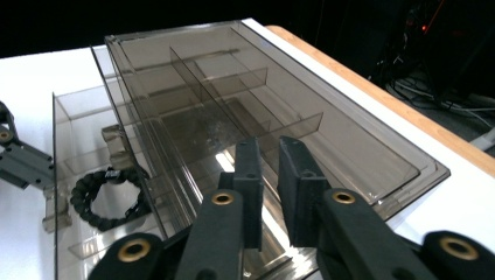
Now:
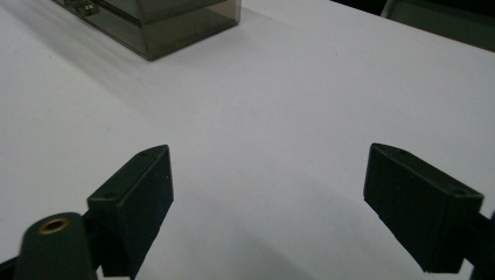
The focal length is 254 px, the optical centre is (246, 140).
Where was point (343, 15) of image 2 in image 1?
out of view
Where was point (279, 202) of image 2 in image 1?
out of view
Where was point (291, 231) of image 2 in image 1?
out of view
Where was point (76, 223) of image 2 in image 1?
on the gripper
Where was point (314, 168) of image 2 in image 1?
out of view
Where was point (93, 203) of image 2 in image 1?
on the gripper
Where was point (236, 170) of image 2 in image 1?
out of view
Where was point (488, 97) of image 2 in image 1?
out of view
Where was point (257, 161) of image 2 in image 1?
out of view
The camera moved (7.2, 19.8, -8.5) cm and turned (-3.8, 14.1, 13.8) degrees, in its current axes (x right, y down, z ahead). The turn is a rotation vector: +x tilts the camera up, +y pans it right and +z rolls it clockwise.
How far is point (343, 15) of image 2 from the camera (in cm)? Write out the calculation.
Same point in image 1: out of view, so can't triangulate
Depth by eye: about 36.2 cm
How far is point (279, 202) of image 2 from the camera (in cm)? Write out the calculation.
Same point in image 1: out of view, so can't triangulate
Depth by eye: about 14.9 cm
